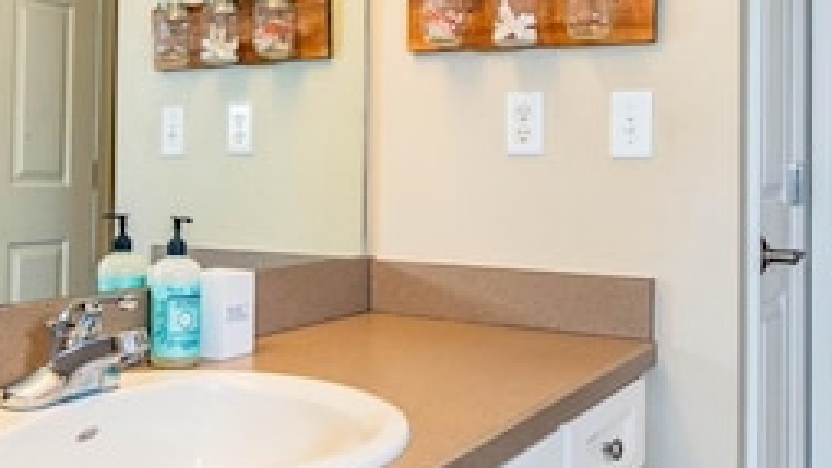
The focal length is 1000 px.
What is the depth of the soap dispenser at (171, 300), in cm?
140.6
